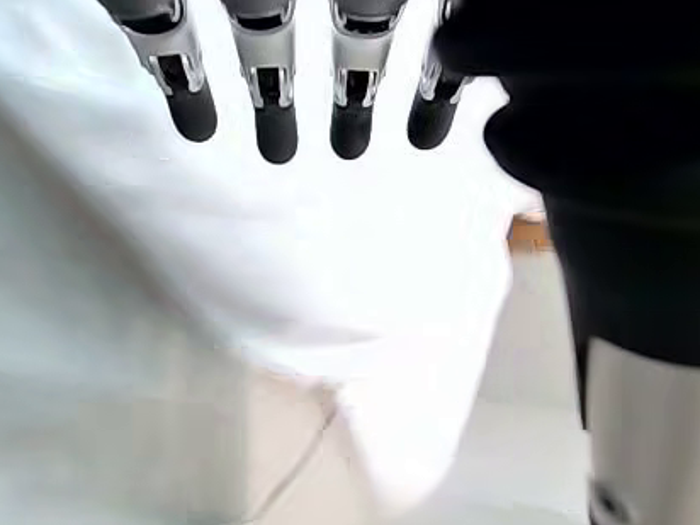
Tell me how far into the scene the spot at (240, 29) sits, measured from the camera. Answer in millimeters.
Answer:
122 mm
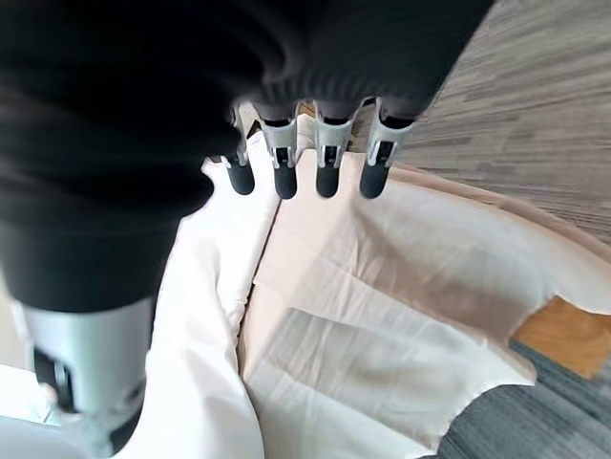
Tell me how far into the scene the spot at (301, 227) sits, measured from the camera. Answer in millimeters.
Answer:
485 mm
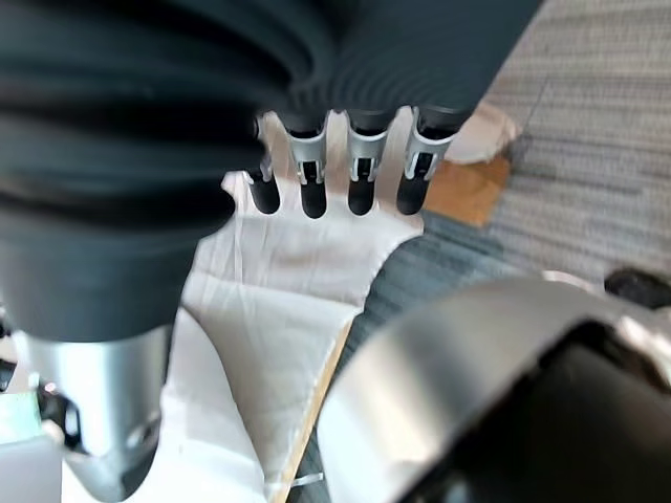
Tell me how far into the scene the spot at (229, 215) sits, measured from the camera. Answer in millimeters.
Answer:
65 mm
